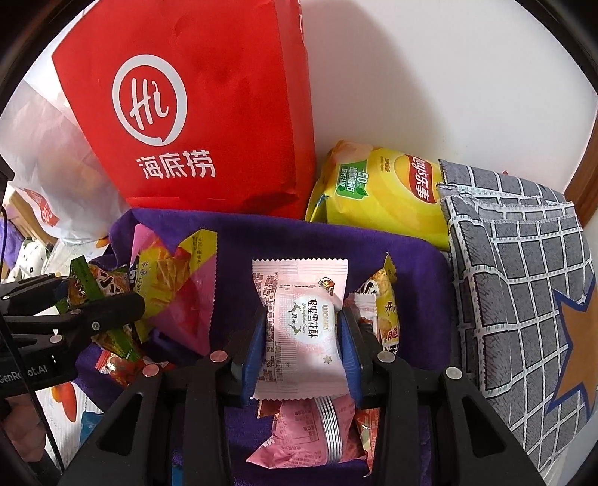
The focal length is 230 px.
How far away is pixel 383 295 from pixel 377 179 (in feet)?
0.39

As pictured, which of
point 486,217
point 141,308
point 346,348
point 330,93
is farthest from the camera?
point 330,93

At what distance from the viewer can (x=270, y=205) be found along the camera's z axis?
7.52 inches

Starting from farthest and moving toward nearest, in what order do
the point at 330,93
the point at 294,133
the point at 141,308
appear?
the point at 330,93 → the point at 294,133 → the point at 141,308

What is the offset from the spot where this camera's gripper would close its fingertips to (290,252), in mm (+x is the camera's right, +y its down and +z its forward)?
(-12, -38, 72)

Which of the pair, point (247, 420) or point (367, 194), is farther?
point (367, 194)

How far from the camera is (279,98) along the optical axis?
4.37 inches

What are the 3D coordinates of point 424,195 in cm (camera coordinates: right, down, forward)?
(11.5, -5.6, 19.4)

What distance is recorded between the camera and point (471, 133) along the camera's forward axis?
0.20m

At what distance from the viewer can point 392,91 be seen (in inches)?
7.38

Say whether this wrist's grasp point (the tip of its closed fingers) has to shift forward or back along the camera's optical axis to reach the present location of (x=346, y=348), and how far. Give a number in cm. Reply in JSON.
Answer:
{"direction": "back", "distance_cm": 3.9}

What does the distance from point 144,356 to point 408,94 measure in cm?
35.8

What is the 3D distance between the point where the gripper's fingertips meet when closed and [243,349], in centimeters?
5.4

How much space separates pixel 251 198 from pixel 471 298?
7.31 inches

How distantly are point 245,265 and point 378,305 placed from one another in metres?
0.12

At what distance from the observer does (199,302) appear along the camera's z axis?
162 millimetres

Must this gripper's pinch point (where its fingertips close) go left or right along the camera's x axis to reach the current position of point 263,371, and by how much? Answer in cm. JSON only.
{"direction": "left", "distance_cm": 2.0}

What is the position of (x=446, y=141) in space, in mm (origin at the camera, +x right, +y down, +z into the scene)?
(175, -138, 218)

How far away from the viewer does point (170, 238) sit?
22.1 cm

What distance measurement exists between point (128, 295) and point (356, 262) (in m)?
0.17

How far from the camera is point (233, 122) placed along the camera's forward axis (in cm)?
12.8

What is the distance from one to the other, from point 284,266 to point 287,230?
0.07 metres

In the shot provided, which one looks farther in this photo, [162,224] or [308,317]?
[162,224]

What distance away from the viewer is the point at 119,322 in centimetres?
9.4

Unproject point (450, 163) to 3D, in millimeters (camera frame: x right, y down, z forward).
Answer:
(152, -94, 191)

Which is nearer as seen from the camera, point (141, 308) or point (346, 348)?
point (346, 348)

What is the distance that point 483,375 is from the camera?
0.317ft
